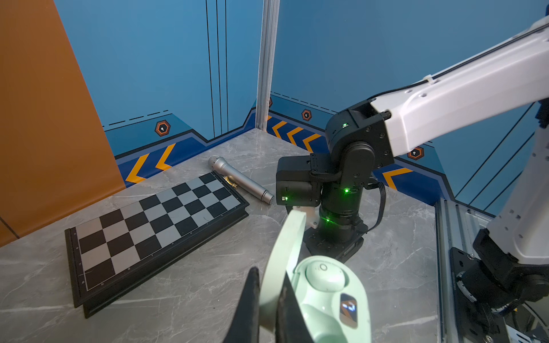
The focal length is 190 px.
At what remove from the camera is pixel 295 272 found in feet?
0.355

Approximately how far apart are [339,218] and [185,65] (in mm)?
548

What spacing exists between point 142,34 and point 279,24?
0.482m

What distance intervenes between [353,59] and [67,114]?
759mm

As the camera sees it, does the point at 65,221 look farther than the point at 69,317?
Yes

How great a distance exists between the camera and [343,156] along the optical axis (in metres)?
0.225

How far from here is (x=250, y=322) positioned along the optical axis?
0.204 ft

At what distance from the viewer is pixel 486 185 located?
549mm

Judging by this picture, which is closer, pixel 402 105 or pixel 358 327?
pixel 358 327

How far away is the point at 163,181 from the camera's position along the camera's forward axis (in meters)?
0.551

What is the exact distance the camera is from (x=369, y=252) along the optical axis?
0.440 m

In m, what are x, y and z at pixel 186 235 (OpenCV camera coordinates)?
(-0.160, 0.125, 0.380)

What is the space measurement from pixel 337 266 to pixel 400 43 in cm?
67.1

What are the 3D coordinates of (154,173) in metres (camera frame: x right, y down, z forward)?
(-0.352, 0.018, 0.599)

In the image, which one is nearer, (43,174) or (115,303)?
(115,303)

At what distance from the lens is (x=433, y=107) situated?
0.194 meters

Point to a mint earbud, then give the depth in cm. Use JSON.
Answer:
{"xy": [325, 275], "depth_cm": 10.7}

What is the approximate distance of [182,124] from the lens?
0.612m
